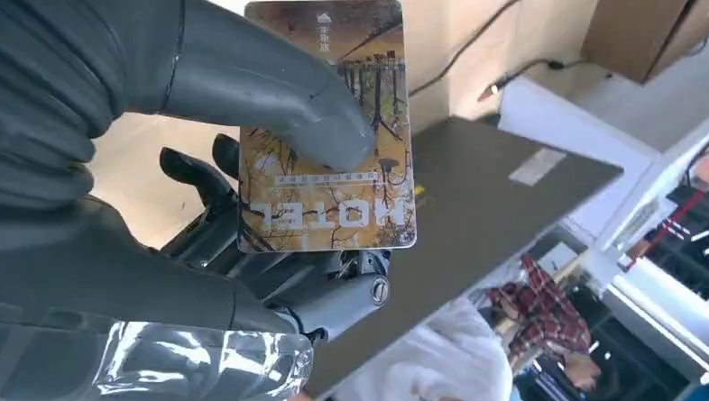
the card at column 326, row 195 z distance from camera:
12cm
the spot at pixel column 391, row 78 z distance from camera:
13cm
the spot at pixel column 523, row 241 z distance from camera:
34cm
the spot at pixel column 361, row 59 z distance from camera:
13cm
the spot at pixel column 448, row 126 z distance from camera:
56cm
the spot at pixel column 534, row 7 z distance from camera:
54cm
